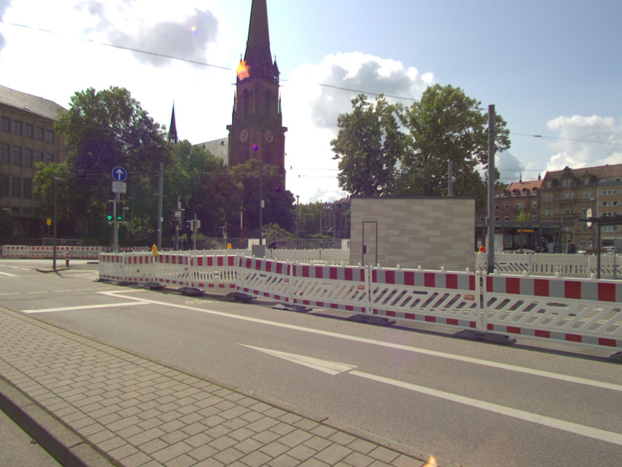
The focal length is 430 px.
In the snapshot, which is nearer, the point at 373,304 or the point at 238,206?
the point at 373,304

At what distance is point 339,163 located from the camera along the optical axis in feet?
173

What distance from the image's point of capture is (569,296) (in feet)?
20.8

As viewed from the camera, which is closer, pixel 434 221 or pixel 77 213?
pixel 434 221

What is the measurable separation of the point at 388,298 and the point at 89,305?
8.12 metres

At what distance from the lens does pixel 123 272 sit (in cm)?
1533

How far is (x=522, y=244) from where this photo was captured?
2902cm

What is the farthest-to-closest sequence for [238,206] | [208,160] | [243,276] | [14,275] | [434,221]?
1. [238,206]
2. [208,160]
3. [14,275]
4. [243,276]
5. [434,221]

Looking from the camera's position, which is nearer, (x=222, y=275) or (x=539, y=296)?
(x=539, y=296)

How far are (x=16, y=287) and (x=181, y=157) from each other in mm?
50669

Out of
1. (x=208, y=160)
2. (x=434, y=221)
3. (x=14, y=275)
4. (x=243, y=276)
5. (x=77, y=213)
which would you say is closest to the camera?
(x=434, y=221)

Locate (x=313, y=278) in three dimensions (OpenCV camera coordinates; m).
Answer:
(0.06, 0.95, 9.46)

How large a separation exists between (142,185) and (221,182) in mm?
14118

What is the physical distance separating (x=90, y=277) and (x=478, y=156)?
45.7 m

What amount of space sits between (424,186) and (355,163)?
8.78 metres

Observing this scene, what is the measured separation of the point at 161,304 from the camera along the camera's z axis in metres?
10.4

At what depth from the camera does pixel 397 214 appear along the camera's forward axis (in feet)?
42.6

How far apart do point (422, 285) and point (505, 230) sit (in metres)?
23.7

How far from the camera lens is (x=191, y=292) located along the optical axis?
12216mm

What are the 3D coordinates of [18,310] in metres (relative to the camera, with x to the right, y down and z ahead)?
(-6.25, 1.60, 9.00)

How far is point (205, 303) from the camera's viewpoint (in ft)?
35.9

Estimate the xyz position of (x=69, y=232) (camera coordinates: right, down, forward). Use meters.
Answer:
(-37.71, -0.19, 66.07)

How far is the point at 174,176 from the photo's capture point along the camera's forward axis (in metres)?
55.4
